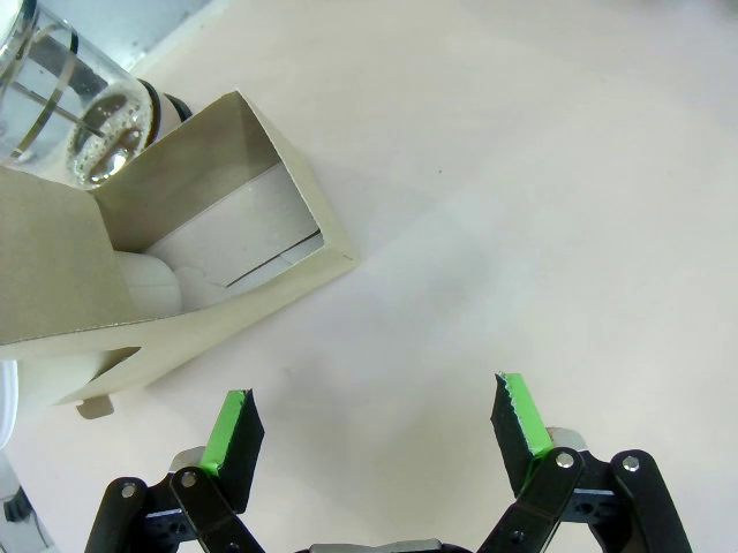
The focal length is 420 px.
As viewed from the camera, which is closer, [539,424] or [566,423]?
[539,424]

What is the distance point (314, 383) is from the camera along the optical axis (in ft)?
0.800

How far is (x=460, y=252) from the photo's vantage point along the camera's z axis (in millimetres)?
238

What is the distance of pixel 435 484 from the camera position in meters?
0.229

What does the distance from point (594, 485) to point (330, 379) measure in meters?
0.178

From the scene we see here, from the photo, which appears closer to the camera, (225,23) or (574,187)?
(574,187)

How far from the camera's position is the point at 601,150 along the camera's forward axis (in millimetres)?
229

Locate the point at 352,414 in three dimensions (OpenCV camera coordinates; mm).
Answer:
(-10, 78, 239)

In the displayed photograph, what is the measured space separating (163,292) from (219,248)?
4.7 cm

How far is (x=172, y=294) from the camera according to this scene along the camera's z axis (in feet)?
0.806

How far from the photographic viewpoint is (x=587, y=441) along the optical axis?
0.216 meters

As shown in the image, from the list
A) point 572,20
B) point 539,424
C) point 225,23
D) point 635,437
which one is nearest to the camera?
point 539,424

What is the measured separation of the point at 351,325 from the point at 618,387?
169 mm

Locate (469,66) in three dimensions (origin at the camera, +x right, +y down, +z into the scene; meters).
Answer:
(0.067, -0.143, 0.246)

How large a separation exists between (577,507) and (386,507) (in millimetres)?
172

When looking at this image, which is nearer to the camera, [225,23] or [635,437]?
[635,437]

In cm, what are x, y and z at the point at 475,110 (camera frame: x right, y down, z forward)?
(6.8, -10.9, 24.3)

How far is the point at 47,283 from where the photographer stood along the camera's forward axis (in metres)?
0.117

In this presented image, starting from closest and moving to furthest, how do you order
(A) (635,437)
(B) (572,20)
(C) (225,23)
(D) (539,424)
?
1. (D) (539,424)
2. (A) (635,437)
3. (B) (572,20)
4. (C) (225,23)

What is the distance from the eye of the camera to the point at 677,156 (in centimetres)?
22.1

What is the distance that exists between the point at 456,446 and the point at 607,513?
152 millimetres

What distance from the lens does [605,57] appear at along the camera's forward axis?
233 millimetres

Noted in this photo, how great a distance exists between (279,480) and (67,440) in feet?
0.652
